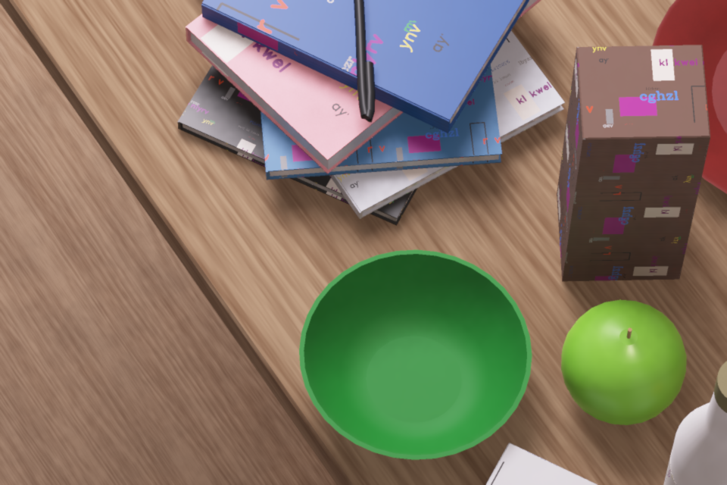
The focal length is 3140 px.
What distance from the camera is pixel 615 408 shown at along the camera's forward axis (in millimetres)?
1948

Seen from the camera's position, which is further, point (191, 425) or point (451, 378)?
point (191, 425)

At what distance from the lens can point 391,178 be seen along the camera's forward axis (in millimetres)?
2053

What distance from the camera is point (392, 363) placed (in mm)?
2008

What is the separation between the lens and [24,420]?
3.023 metres

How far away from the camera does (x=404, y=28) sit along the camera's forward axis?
80.78 inches

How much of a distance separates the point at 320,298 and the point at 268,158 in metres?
0.113

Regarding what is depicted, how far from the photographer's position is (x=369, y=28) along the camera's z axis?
80.77 inches

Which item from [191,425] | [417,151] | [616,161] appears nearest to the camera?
[616,161]

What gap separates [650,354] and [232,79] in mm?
343

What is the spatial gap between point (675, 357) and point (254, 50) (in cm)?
34.9

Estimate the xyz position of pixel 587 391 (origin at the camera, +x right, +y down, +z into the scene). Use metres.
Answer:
(0.139, 0.092, 1.949)

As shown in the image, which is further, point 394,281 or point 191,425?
point 191,425

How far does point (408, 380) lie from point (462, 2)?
0.254 meters

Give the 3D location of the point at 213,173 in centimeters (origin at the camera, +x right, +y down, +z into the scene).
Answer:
(-9.9, -4.6, 207.6)

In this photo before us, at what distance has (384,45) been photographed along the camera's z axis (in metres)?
2.046

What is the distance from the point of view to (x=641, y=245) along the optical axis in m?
1.999
